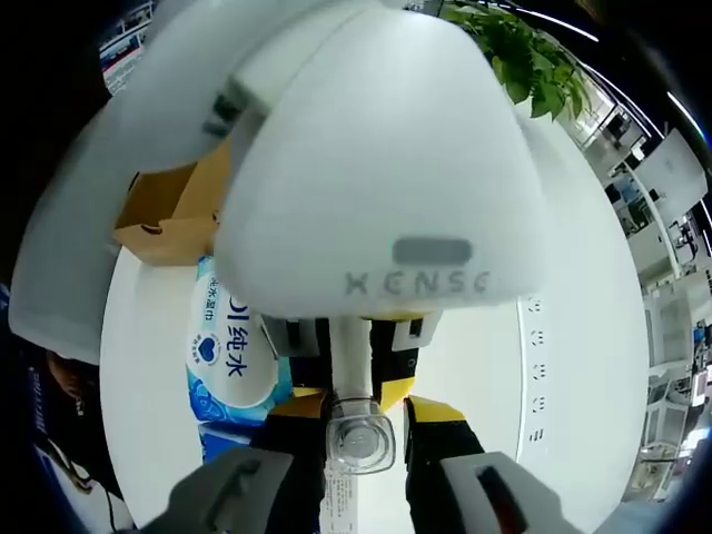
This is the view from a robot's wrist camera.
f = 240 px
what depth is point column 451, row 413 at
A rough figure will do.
8 centimeters.

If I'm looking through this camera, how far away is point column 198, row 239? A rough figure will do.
16 centimeters.

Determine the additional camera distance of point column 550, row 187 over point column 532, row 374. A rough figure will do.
12 centimeters.

